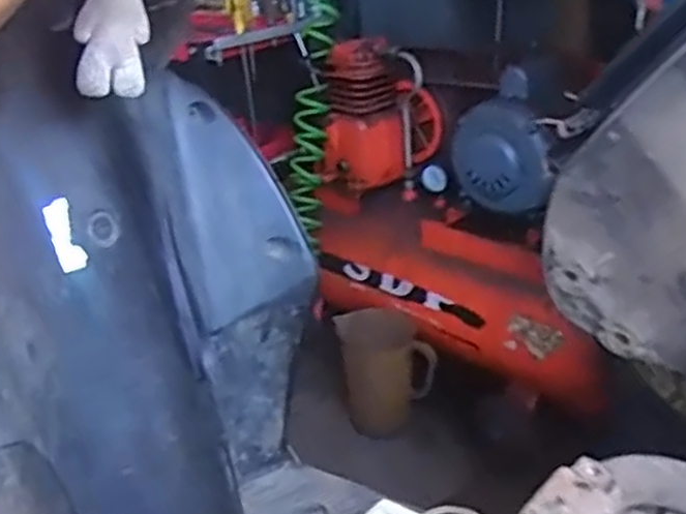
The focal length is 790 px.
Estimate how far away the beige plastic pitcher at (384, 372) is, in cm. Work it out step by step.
Edges: (380, 308), (380, 437)
Real size ≈ 20.4 cm
Size in pixels = 437 − 308 = 129 px
Distance from the camera = focal length × real size / size in pixels = 790 × 20.4 / 129 = 124.9 cm
